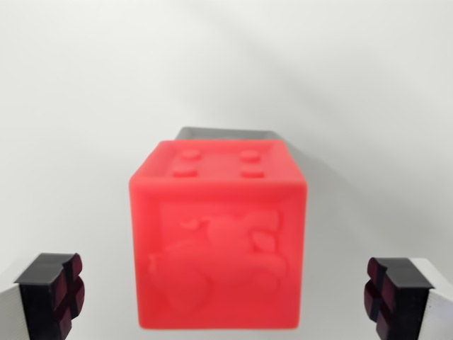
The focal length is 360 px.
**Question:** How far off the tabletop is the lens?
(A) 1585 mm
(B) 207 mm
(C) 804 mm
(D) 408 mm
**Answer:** B

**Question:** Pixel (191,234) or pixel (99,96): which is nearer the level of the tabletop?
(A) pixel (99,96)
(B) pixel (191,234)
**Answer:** A

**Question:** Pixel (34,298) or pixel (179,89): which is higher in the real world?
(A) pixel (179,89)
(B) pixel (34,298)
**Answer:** B

